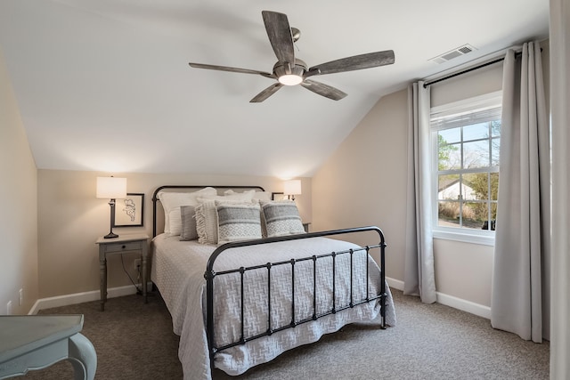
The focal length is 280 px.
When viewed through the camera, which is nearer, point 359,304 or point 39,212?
point 359,304

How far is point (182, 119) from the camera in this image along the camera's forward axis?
2.96 metres

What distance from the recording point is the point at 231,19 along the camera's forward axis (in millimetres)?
1992

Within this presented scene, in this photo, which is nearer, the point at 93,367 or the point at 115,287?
the point at 93,367

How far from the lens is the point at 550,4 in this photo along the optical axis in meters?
0.88

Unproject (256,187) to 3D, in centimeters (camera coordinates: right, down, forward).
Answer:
(-41, -4, 414)

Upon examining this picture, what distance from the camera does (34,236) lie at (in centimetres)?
271

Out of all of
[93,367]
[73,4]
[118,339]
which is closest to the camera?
[93,367]

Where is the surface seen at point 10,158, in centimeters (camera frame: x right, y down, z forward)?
(-210, -24, 216)

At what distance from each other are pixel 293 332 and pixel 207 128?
228 cm

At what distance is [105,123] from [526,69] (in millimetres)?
3699

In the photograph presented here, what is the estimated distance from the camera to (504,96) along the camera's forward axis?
94.7 inches

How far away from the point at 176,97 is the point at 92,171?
129 centimetres

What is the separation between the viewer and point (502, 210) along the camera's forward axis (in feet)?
7.87

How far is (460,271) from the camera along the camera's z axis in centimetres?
285

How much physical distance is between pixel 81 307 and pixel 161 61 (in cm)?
252

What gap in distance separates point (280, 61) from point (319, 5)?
43 centimetres

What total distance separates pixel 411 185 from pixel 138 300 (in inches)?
127

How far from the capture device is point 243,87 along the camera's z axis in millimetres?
2830

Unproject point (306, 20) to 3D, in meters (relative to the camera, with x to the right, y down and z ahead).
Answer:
(0.16, -1.21, 2.01)

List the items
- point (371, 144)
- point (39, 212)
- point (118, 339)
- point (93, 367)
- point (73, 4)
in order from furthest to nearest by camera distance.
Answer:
point (371, 144), point (39, 212), point (118, 339), point (73, 4), point (93, 367)

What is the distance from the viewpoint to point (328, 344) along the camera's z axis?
2150 mm
